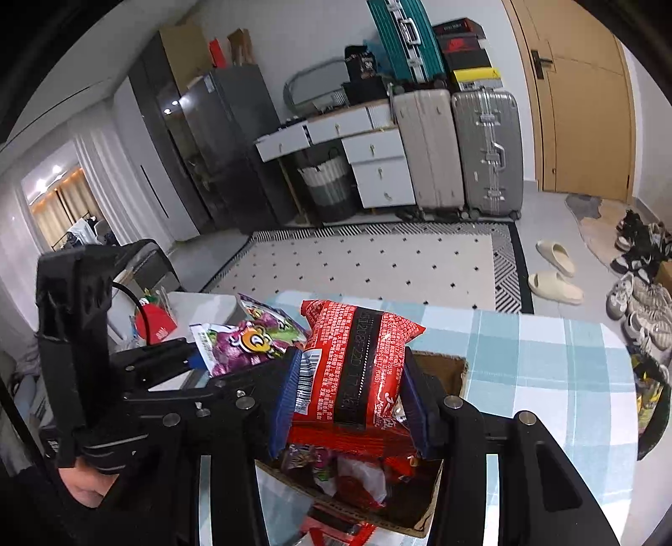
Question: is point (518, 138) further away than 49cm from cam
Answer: Yes

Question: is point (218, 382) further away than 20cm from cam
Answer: No

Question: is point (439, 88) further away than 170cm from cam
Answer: No

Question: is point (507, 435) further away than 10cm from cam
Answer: No

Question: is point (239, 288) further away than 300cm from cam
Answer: No

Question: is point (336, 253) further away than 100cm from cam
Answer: Yes

